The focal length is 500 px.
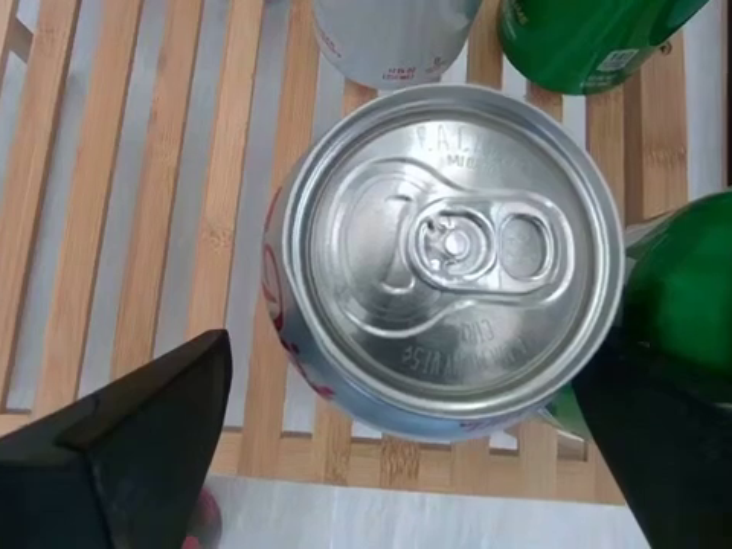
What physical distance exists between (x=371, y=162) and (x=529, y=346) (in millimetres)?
41

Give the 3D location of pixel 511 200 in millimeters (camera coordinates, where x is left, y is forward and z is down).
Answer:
(-25, 86, -13)

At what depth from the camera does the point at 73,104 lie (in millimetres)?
211

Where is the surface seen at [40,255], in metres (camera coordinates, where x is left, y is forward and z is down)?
(0.134, 0.200, -0.008)

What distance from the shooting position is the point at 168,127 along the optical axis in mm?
206

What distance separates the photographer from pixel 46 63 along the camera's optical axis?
20.5cm

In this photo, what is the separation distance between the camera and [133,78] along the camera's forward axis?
0.22m

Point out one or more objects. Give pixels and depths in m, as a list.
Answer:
- silver can (446,261): 0.083 m
- green can (700,290): 0.093 m

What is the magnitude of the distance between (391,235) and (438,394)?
0.089 ft

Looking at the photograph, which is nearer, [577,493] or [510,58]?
[577,493]

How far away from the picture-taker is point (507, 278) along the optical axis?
84 mm

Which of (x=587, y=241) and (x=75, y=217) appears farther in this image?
(x=75, y=217)

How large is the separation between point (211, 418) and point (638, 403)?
77mm

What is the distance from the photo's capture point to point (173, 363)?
84 millimetres

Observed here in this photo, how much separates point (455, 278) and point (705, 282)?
0.161 feet

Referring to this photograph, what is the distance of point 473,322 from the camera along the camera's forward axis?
8.3 cm

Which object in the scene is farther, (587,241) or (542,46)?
(542,46)

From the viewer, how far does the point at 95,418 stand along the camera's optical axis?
65 millimetres
